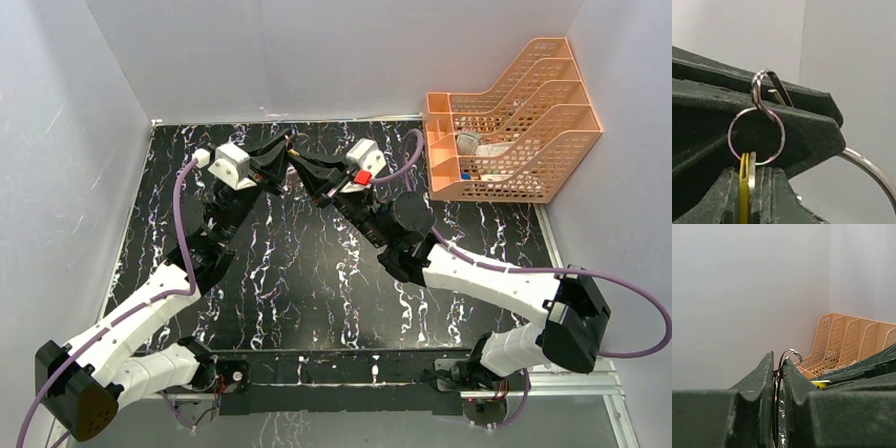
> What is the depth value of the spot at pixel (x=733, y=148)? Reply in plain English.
146 mm or so.
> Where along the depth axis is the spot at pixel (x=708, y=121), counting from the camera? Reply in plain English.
It's roughly 141 mm from the lens.
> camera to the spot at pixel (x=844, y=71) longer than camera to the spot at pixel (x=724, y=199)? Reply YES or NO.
YES.
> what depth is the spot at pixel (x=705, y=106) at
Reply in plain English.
Somewhere near 138 mm.
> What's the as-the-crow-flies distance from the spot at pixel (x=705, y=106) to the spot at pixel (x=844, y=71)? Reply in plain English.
roughly 697 mm
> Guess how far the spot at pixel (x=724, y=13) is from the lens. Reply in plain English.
I'd estimate 744 mm.
